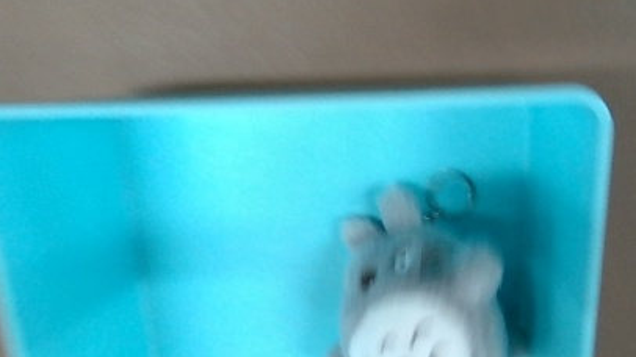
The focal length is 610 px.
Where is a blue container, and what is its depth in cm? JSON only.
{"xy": [165, 257], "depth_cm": 34.5}
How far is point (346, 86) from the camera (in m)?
0.310
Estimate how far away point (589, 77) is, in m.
0.303
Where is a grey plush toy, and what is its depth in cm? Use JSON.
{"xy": [423, 323], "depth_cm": 27.2}
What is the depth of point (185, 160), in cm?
32.6
